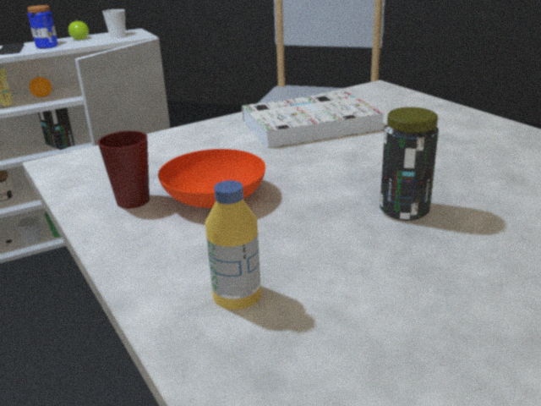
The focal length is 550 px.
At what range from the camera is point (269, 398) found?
1.654 ft

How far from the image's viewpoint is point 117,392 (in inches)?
57.05

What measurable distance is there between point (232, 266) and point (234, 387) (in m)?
0.129

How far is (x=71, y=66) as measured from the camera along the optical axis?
6.771ft

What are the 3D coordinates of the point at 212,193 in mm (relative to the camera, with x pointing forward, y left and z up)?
(776, 81, 14)

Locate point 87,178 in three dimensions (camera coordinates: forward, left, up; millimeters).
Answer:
(950, 314, 43)

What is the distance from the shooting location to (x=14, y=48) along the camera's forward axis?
184.2 centimetres

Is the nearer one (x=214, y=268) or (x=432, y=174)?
(x=214, y=268)

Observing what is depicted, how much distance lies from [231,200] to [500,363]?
307mm

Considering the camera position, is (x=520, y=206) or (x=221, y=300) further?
(x=520, y=206)

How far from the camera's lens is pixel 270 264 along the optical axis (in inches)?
27.43

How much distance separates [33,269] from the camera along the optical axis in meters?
1.979

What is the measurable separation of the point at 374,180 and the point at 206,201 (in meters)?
0.284

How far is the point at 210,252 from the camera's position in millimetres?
598

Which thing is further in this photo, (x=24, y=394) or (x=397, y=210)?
(x=24, y=394)

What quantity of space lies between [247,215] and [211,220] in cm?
3.8

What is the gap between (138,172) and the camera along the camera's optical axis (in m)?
0.817
